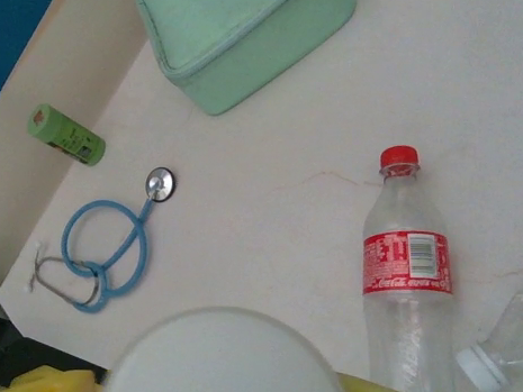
> Taking the red cap near x=403, y=153 as the reference, is the small green can near x=47, y=125 closer or farther from the camera's point of view?
Farther.
> Is the small green can near x=47, y=125 narrow enough to be grasped by fingers that can open only to 0.02 m?
No.
> Consider the small green can near x=47, y=125. Is the mint-green case near x=227, y=26 to its right or its left in the image?
Right.
> Toward the red cap near x=403, y=153: must the mint-green case near x=227, y=26 shift left or right in the frame?
Right.
> As seen in the frame, should the mint-green case near x=227, y=26 be carried up or down to reach the red cap near x=403, y=153?
Down.
> Does the mint-green case near x=227, y=26 need to move down or up in the image so that it reaches the small green can near x=47, y=125?
Down.
